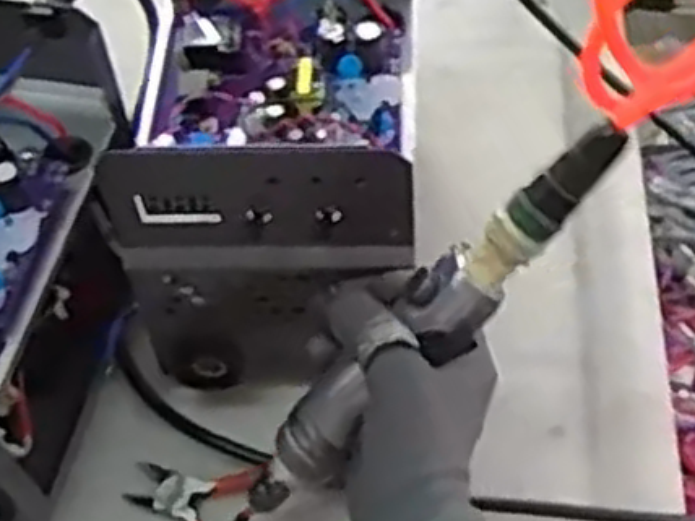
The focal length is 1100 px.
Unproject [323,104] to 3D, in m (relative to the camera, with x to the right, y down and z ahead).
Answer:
(-0.012, -0.082, 0.579)

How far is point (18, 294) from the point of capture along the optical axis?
54.2 centimetres

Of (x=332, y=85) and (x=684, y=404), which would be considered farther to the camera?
(x=684, y=404)

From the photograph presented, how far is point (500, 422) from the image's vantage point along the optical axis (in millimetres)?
648

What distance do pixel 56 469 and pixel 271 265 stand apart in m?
0.184

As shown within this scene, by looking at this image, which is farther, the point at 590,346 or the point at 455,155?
the point at 455,155

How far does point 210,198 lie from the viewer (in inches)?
21.31

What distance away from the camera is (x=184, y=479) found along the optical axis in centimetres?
62.3

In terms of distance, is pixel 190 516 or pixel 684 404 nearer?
pixel 190 516

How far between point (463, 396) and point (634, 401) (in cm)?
15.9

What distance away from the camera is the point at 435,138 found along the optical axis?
0.826 meters

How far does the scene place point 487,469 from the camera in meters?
0.629

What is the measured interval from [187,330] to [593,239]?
270mm

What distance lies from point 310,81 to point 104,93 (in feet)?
0.409

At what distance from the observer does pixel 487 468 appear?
629 mm

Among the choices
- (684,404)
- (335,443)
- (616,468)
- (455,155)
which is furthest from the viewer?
(455,155)

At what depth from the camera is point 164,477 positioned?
62.8 cm

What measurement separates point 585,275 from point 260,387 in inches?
8.56

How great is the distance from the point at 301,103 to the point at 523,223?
5.84 inches

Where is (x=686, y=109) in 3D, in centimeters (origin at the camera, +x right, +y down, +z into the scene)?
(26.3, -11.7, 85.0)

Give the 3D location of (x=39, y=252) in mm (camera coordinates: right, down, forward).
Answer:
(-155, -4, 556)

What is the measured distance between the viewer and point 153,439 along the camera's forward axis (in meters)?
0.635

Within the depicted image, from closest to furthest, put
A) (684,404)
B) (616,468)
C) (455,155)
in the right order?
1. (616,468)
2. (684,404)
3. (455,155)
